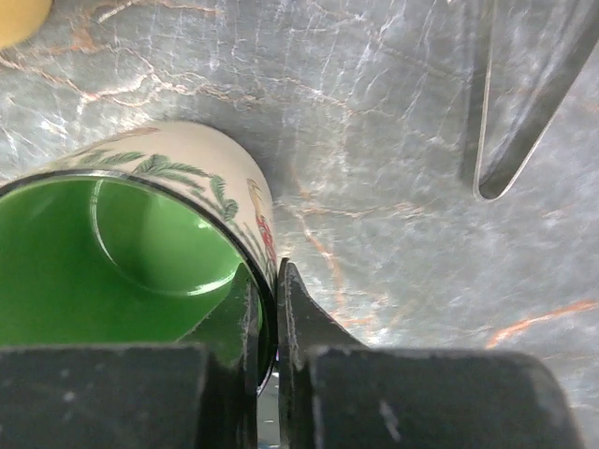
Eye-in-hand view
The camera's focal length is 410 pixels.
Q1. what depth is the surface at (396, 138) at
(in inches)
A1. 8.7

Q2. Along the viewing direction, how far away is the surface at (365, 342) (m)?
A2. 0.260

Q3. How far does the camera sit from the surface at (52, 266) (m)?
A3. 0.147

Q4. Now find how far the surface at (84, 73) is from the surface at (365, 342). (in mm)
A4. 223

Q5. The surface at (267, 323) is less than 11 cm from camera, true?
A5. Yep.

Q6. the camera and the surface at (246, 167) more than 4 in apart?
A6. Yep.

